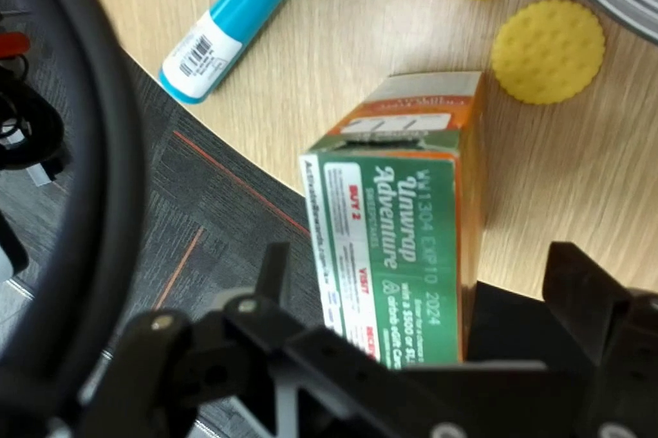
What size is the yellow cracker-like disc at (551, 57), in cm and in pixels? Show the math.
True span ≈ 4.7 cm
Endpoints: (526, 7), (571, 97)
Span in the image = √((571 - 526)² + (97 - 7)²) = 101 px
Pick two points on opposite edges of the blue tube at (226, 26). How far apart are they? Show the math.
True span ≈ 2.7 cm
Endpoints: (207, 10), (248, 45)
Span in the image = √((248 - 207)² + (45 - 10)²) = 54 px
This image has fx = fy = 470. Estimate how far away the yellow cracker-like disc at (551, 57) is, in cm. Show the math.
Distance = focal length × true span / span in the image = 470 × 4.7 / 101 = 21.9 cm
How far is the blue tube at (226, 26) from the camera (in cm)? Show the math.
Distance = focal length × true span / span in the image = 470 × 2.7 / 54 = 23.5 cm
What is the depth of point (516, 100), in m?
0.236
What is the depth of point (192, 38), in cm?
24.7
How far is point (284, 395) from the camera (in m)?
0.096
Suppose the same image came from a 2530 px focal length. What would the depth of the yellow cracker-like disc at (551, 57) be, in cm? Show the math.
Distance = focal length × true span / span in the image = 2530 × 4.7 / 101 = 117.7 cm
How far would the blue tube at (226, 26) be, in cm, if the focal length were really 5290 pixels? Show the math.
Distance = focal length × true span / span in the image = 5290 × 2.7 / 54 = 264.5 cm
